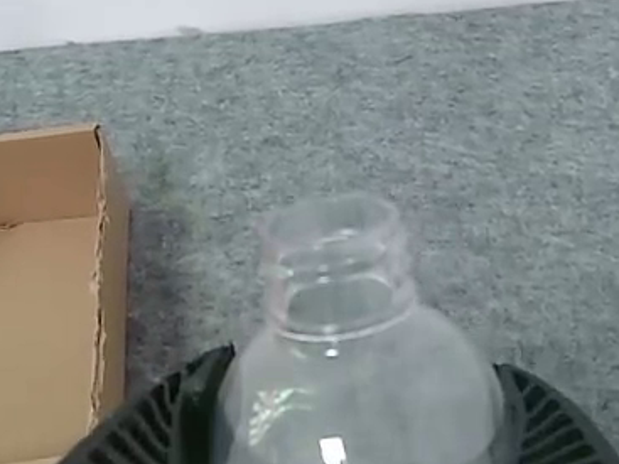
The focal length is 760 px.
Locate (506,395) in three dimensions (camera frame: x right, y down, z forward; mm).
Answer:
(29, 24, 113)

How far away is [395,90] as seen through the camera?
0.42 metres

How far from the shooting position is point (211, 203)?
1.232 feet

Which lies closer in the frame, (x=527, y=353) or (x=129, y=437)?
(x=129, y=437)

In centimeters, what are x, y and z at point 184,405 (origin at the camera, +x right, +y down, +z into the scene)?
(-1.8, 2.6, 11.4)

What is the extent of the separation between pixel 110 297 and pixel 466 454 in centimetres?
21.7

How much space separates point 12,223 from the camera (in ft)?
1.21

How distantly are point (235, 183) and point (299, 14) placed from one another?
5.69 inches

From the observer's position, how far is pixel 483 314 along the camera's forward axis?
32.6 cm

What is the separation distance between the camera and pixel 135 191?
1.259 ft

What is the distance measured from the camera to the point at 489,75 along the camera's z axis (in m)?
0.43

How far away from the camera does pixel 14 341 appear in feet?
1.08

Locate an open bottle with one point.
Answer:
(355,402)

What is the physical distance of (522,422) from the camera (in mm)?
107

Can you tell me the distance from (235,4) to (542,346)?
277 mm

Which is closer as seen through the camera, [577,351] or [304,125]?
[577,351]

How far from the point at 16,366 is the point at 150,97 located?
17.6 cm

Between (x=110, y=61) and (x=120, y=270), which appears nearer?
(x=120, y=270)
